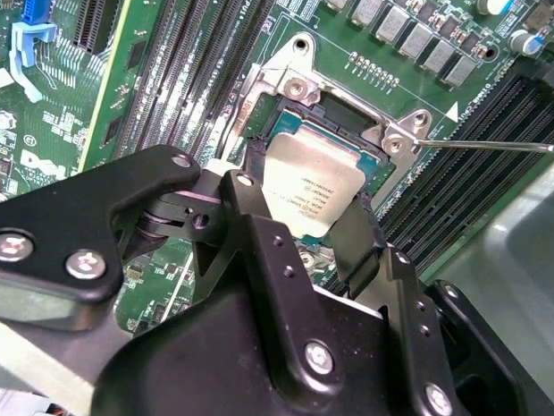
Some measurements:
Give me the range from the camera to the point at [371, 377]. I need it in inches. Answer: approx. 2.9 in
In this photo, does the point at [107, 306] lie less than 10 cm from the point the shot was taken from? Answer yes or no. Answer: yes
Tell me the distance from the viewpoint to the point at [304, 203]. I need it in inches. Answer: approx. 6.0 in
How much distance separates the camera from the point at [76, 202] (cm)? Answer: approx. 7.2 cm
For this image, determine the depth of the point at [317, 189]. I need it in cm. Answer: approx. 14.9 cm
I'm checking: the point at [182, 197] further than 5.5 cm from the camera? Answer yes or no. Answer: yes
